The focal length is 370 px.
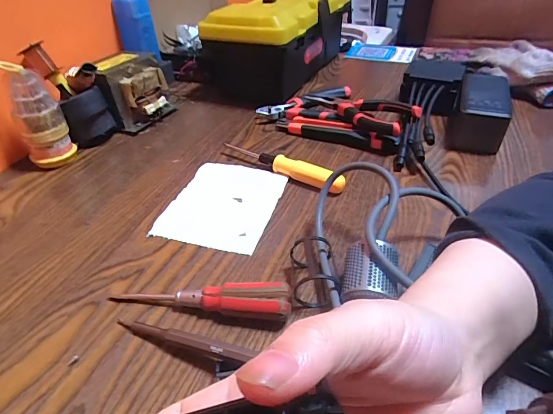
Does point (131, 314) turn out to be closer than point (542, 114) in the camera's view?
Yes

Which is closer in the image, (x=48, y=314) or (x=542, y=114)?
(x=48, y=314)

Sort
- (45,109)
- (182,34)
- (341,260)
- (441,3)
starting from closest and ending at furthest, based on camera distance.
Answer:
(341,260) → (45,109) → (182,34) → (441,3)

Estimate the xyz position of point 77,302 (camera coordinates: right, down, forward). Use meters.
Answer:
(-0.155, 0.075, 0.288)

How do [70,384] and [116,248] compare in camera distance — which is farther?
[116,248]

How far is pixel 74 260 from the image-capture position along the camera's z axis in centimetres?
32.1

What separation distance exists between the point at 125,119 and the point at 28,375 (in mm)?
349

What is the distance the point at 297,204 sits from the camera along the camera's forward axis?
373mm

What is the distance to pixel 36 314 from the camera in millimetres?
280

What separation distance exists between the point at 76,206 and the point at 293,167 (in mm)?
231

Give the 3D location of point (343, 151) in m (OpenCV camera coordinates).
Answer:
(0.080, -0.066, 0.443)

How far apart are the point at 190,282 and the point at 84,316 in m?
0.080

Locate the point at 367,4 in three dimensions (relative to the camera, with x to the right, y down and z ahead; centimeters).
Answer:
(28.3, -62.9, 114.7)

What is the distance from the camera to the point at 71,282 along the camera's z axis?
303mm

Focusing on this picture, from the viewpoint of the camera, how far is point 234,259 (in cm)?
31.7

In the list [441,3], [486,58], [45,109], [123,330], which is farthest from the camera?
[441,3]

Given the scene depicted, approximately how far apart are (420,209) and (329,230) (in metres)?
0.093

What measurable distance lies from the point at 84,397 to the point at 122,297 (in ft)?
0.240

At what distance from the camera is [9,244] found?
1.111ft

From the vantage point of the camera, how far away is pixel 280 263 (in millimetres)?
312

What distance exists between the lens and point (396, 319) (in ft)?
0.393

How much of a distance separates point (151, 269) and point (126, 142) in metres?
0.244

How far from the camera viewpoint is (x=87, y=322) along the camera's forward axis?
273mm
